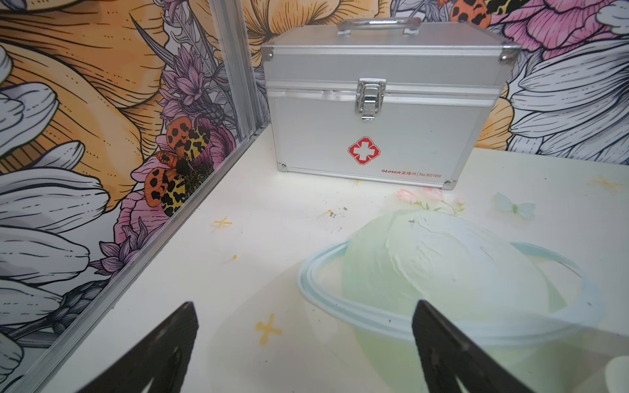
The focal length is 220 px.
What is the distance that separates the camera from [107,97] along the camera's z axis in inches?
9.43

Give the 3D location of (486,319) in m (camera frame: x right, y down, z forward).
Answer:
(0.150, 0.102, 0.185)

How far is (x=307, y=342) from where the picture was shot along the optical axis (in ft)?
0.590

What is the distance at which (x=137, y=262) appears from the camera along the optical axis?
0.251 m

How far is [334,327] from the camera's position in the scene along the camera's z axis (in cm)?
18.6

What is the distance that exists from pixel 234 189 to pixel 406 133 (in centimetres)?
23.4

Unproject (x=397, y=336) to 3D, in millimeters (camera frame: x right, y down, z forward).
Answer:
(73, 112, 179)

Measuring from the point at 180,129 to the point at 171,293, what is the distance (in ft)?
0.755

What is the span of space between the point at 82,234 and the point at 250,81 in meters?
0.349

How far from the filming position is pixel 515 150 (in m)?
0.380

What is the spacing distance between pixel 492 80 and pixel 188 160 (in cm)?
40.7

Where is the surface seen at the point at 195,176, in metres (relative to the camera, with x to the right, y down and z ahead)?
(-0.195, -0.022, 0.385)

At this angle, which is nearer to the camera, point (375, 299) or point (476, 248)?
point (375, 299)

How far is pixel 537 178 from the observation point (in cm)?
30.5

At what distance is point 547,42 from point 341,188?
1.068 feet

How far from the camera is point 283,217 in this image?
0.276 metres

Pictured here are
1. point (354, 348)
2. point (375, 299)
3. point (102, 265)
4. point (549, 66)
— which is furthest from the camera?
point (549, 66)

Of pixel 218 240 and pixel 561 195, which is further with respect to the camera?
pixel 561 195

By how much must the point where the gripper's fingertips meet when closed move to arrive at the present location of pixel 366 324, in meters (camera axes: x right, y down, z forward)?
(0.050, 0.056, 0.091)

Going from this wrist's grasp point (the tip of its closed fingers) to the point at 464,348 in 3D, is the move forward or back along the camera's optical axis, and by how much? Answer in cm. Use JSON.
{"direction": "back", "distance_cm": 2.7}

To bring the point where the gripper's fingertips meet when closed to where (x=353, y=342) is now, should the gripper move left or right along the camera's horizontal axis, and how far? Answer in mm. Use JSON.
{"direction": "right", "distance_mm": 37}

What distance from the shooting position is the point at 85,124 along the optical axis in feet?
0.736

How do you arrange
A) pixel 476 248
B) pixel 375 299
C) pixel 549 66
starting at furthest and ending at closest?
pixel 549 66, pixel 476 248, pixel 375 299

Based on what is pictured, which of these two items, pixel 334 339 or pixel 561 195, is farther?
pixel 561 195

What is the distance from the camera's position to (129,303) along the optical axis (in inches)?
8.16

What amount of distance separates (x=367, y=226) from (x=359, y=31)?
212 mm

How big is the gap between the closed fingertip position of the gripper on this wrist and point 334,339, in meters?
0.108
